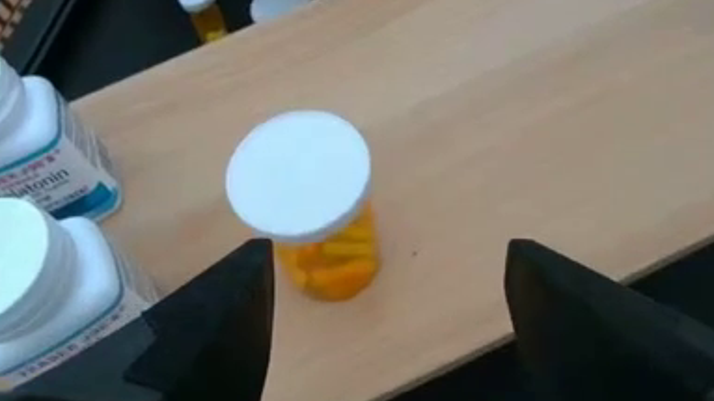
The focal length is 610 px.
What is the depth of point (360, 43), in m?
0.296
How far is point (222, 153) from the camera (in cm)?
27.3
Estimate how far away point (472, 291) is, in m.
0.220
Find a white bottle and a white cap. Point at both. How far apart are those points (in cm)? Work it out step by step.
White bottle: at (4, 138), depth ≈ 21.3 cm
White cap: at (299, 168), depth ≈ 18.3 cm
Difference in the image plane ≈ 10.6 cm
Depth difference = 21.3 - 18.3 = 3.0 cm
Total distance = sqrt(difference in the image plane^2 + depth difference^2) = sqrt(10.6^2 + 3.0^2) = 11.0 cm
